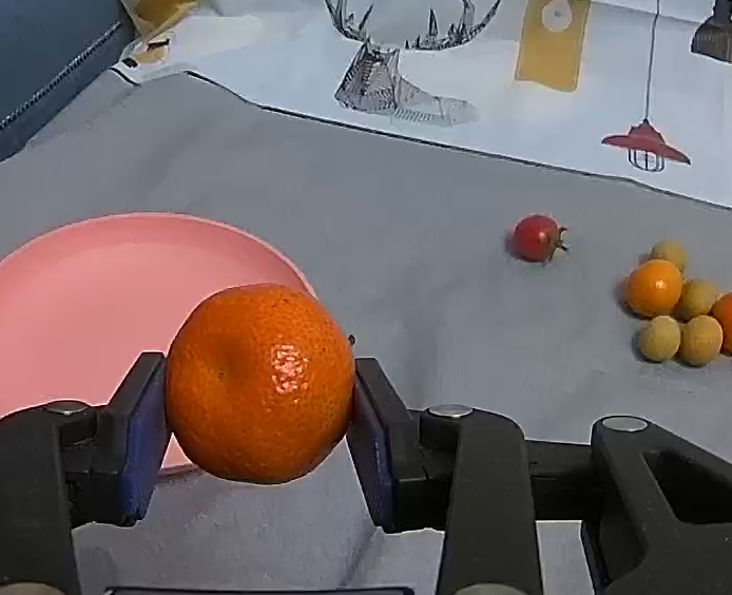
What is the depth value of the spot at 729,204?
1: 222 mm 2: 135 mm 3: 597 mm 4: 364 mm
3: 597 mm
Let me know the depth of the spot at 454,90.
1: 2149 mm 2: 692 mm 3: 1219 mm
2: 692 mm
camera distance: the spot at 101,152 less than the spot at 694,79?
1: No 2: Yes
2: Yes
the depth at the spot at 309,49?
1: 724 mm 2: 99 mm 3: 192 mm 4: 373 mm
1: 724 mm
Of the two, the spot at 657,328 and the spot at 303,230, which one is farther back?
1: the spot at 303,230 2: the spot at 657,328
1: the spot at 303,230
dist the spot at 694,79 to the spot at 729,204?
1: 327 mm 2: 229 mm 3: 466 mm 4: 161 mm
4: 161 mm
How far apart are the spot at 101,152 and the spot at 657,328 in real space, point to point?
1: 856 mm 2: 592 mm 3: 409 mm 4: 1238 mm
3: 409 mm
